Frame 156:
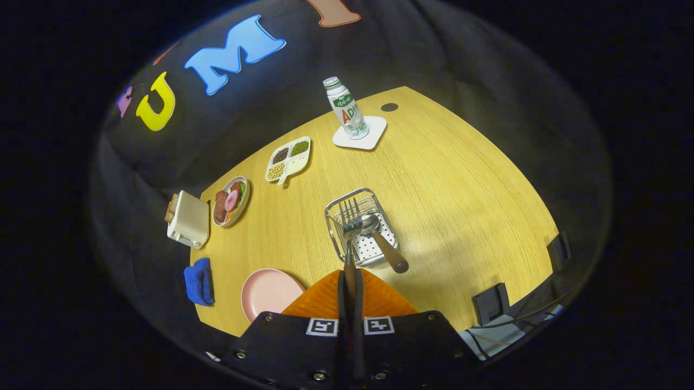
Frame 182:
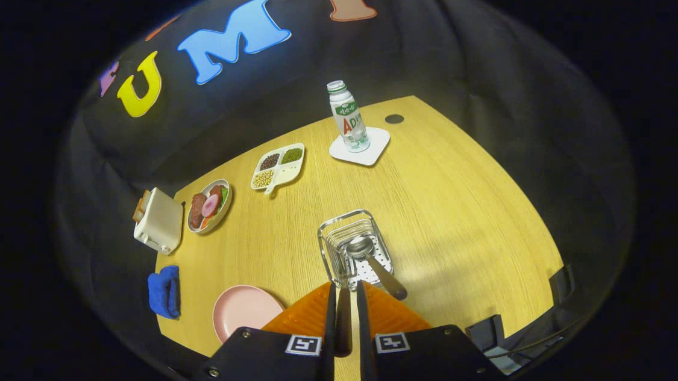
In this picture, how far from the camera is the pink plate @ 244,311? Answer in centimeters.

26.7 centimetres

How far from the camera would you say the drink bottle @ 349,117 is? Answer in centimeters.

39.3 centimetres

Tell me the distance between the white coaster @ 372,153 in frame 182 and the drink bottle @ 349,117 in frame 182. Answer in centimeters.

11.2 centimetres

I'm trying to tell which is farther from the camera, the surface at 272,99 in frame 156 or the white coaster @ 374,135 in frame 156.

The surface at 272,99 in frame 156

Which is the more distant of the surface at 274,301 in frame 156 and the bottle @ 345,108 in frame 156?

The bottle @ 345,108 in frame 156

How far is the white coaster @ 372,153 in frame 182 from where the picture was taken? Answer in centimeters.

44.9 centimetres

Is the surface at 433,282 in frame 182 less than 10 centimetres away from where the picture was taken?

No

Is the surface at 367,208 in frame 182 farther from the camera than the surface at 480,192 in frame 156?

Yes

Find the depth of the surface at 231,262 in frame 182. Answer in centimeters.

36.8 centimetres

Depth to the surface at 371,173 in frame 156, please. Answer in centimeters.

37.4 centimetres

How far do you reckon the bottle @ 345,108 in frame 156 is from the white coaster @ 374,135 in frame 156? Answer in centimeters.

11.1 centimetres

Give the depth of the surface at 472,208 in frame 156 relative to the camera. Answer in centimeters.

25.0 centimetres

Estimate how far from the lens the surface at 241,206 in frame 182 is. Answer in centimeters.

48.8 centimetres

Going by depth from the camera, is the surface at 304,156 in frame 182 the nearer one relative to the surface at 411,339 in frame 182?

No

